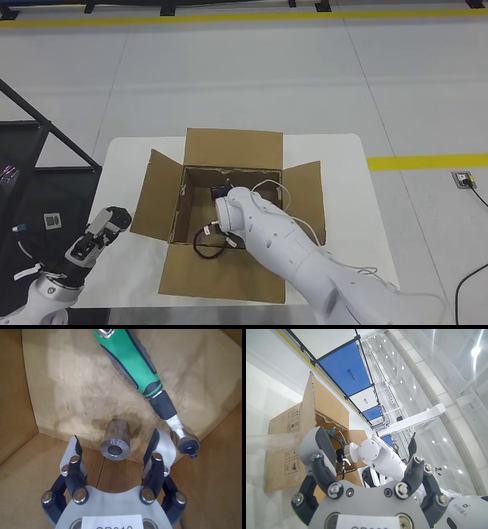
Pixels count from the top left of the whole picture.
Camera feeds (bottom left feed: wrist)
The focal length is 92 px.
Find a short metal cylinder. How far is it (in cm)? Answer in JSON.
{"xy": [115, 434], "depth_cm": 11.6}
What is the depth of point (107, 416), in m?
0.14
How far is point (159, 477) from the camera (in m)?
0.07
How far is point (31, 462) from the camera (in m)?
0.14
